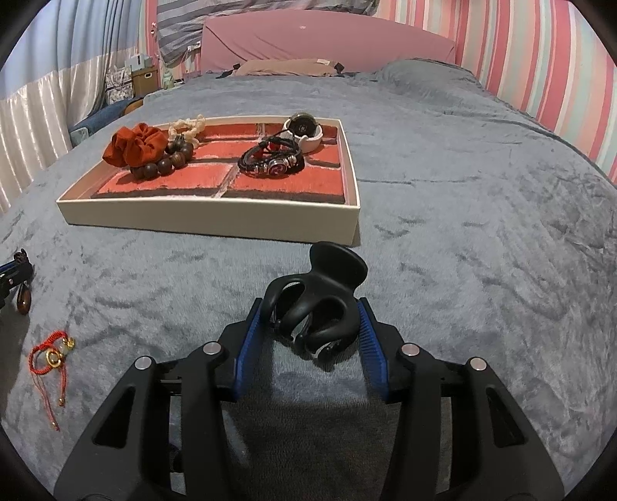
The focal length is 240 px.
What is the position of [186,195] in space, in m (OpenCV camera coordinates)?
(-0.122, -0.049, 0.212)

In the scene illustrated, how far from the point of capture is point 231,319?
126mm

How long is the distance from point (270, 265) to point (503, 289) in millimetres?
183

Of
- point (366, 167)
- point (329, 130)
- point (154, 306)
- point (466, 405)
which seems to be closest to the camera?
point (466, 405)

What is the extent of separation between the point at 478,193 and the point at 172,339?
0.348m

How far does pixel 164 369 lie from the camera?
2.50 inches

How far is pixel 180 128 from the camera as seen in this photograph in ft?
1.018

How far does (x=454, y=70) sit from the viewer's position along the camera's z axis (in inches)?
40.67

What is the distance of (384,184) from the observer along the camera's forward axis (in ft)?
0.820

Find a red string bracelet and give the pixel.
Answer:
(52, 352)

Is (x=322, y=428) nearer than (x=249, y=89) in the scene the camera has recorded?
Yes

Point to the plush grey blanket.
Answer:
(482,250)

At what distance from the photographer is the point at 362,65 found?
1.327 metres

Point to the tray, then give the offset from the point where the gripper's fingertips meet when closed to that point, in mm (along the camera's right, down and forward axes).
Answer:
(216, 221), offset (-67, -53, 33)

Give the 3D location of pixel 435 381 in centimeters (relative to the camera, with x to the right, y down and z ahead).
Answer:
(3.9, 4.1, 5.6)

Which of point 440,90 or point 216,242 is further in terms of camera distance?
point 440,90

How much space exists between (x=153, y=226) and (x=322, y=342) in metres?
0.165

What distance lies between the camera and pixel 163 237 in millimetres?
167

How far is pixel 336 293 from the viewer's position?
4.02 inches

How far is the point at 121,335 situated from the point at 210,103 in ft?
2.185
